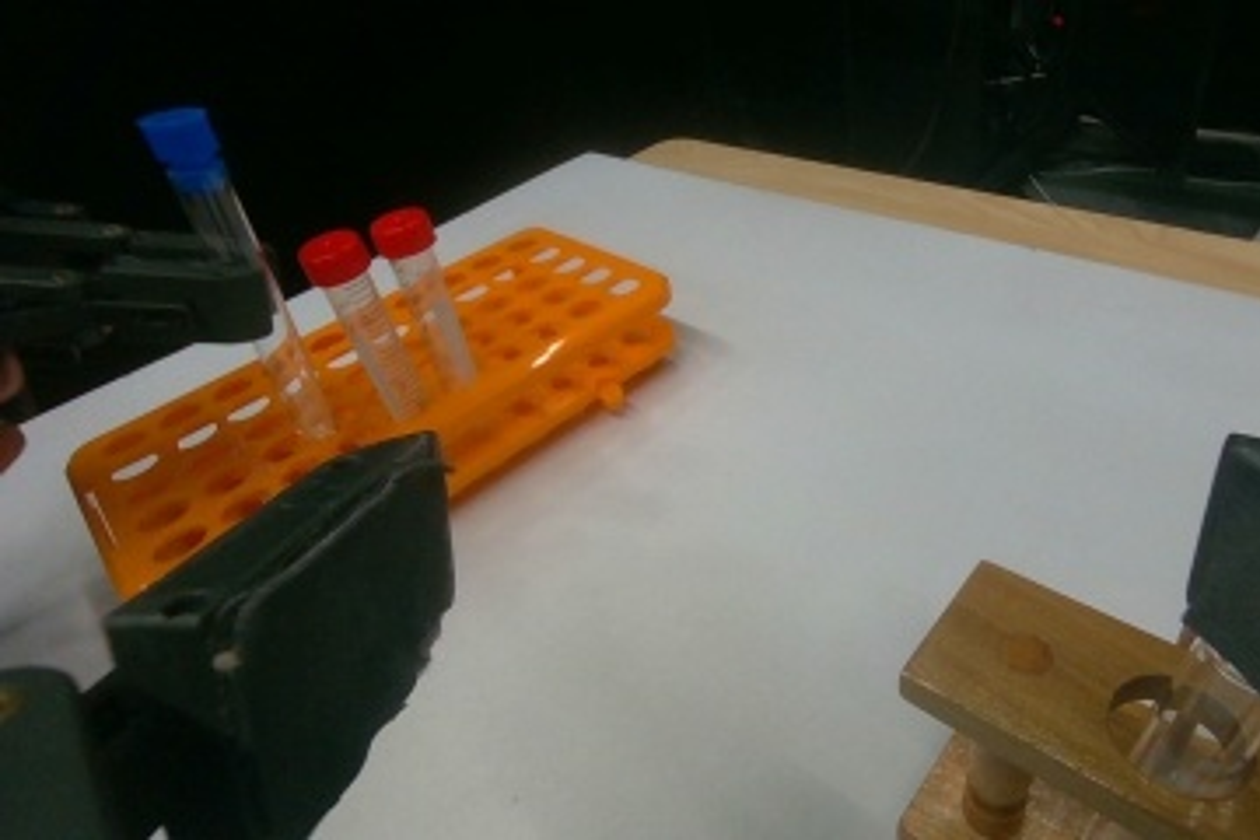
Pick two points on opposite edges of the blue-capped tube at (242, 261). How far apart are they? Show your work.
Physical span: about 12.7 cm
Opposite edges: (167, 110), (329, 435)
Apparent span = sqrt((329 - 167)^2 + (435 - 110)^2) = 363 px
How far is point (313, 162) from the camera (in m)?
1.015
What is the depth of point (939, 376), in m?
0.354
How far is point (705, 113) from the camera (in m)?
1.668
